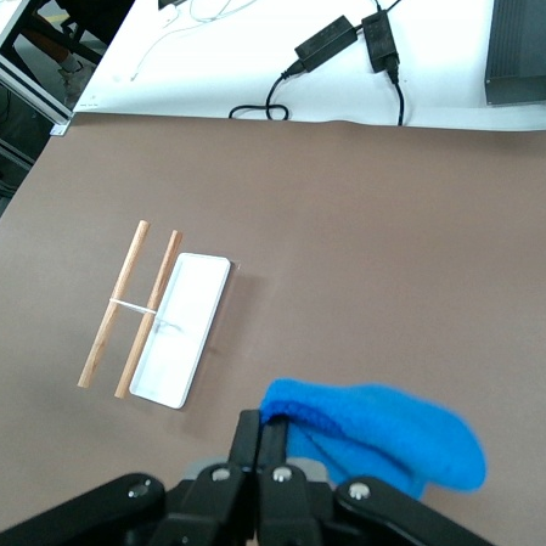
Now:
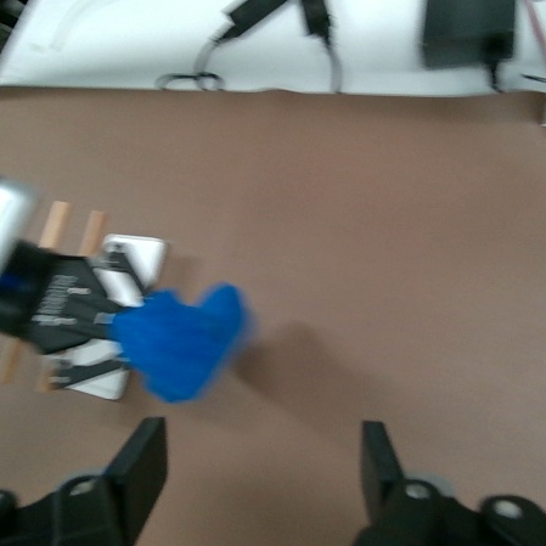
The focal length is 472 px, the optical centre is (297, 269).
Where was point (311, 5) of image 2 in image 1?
[378, 43]
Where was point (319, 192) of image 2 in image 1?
[382, 220]
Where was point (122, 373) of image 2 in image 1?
[185, 384]
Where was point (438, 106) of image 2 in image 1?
[502, 141]
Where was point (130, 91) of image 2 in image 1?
[202, 120]
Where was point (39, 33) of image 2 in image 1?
[119, 65]
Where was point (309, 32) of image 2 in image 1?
[375, 68]
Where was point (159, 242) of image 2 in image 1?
[226, 261]
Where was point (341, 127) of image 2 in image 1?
[405, 158]
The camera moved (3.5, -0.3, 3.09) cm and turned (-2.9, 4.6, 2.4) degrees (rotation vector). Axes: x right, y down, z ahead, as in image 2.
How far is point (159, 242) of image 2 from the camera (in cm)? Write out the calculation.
Same point in image 1: (226, 261)
Lens distortion: small
Corrected for the turn = (226, 261) rotated by (2.9, -4.6, -2.4) degrees = (186, 241)
Disparity in x = 186 - 159 = 27 px
Pixels from centre = 186 - 297 = -111 px
Depth = (focal length * move right - pixels from centre * move ahead) / disparity = (472 * 3.5 - (-111) * 3.09) / 27 = (1652 - (-342.99)) / 27 = 1994.99 / 27 = 73.9 cm
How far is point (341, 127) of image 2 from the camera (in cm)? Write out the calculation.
Same point in image 1: (405, 158)
Lens distortion: small
Corrected for the turn = (405, 158) rotated by (2.9, -4.6, -2.4) degrees = (362, 131)
Disparity in x = 362 - 341 = 21 px
Pixels from centre = 362 - 297 = 65 px
Depth = (focal length * move right - pixels from centre * move ahead) / disparity = (472 * 3.5 - 65 * 3.09) / 21 = (1652 - 200.85) / 21 = 1451.15 / 21 = 69.1 cm
